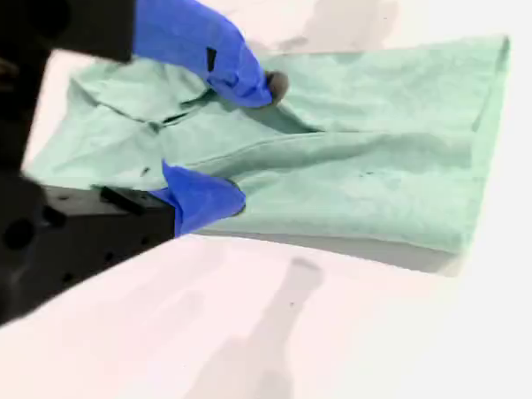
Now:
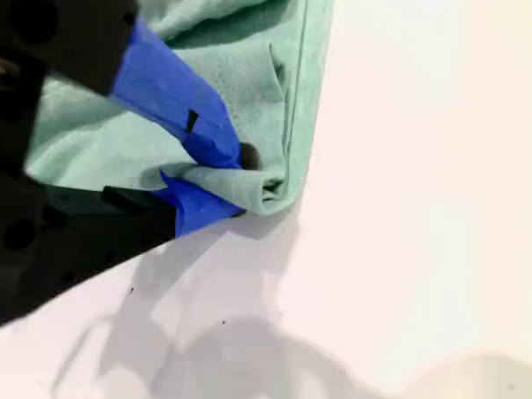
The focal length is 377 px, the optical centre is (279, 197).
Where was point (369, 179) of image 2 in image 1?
[490, 254]
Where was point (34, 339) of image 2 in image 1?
[131, 328]
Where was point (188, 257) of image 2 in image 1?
[308, 284]
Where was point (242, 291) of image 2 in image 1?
[359, 321]
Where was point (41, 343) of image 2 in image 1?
[138, 333]
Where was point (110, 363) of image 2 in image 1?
[212, 362]
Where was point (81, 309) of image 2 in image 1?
[190, 308]
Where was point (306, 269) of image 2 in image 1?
[425, 314]
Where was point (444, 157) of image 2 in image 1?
out of view
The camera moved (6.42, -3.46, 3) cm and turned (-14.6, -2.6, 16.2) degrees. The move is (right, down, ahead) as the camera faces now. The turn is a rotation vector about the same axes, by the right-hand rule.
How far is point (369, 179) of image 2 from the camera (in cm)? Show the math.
In image 1: (490, 254)
Lens distortion: too large to triangulate
Depth by eye ≈ 12.7 cm
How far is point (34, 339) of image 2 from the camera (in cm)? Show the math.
In image 1: (131, 328)
Lens distortion: too large to triangulate
Depth by eye ≈ 18.1 cm
